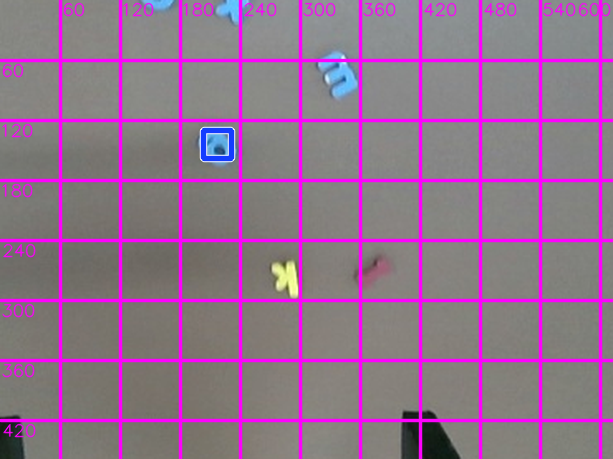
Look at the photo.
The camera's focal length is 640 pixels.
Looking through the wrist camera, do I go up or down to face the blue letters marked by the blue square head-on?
up
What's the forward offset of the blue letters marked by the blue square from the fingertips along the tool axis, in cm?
43 cm
